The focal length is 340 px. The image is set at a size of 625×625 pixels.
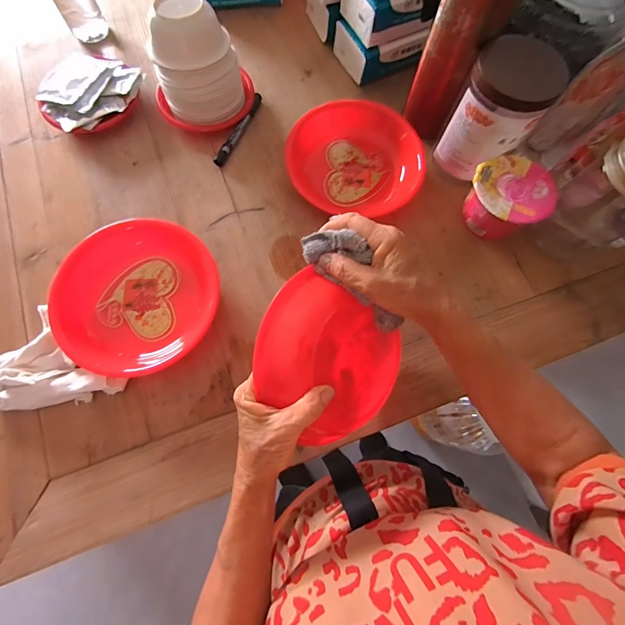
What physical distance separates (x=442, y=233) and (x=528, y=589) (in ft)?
1.242

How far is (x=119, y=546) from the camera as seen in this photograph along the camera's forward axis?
3.367 ft

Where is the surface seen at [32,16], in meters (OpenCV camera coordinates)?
(-0.499, -0.526, 0.579)

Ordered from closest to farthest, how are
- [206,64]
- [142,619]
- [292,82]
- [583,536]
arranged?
[583,536]
[206,64]
[292,82]
[142,619]

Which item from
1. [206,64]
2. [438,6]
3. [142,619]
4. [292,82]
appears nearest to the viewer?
[438,6]

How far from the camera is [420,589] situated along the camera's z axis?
0.243 metres

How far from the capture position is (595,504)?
0.247 meters

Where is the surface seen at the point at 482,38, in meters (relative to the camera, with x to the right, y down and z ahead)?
(0.192, -0.311, 0.382)

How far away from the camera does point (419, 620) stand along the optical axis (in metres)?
0.226

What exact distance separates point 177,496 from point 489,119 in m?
0.552

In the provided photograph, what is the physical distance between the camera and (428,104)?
18.52 inches

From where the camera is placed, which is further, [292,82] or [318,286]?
[292,82]

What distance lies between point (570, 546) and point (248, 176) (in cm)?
52.2

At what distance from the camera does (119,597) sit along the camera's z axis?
99.4cm

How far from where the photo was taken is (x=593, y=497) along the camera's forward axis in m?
0.249

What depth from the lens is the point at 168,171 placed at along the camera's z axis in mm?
494

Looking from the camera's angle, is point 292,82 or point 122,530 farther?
point 292,82

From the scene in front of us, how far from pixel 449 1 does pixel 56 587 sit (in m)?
1.588

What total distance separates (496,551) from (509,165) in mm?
416

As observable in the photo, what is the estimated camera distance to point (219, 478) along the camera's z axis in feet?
1.272

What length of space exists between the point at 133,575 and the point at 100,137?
1.154 meters

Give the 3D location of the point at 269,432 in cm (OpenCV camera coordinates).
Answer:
(-3.7, 10.2, 29.9)
